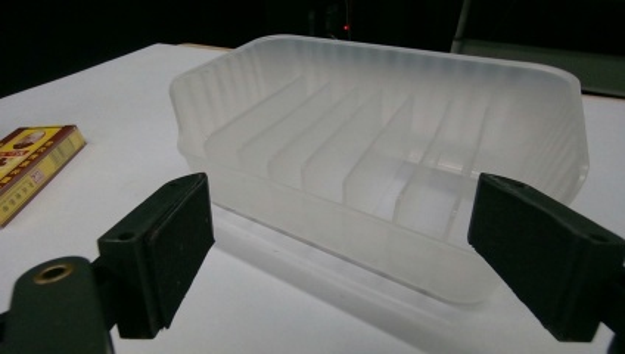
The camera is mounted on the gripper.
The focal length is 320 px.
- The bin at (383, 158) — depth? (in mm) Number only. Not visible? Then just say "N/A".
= 220
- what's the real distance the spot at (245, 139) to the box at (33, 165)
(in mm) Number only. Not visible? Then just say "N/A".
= 187
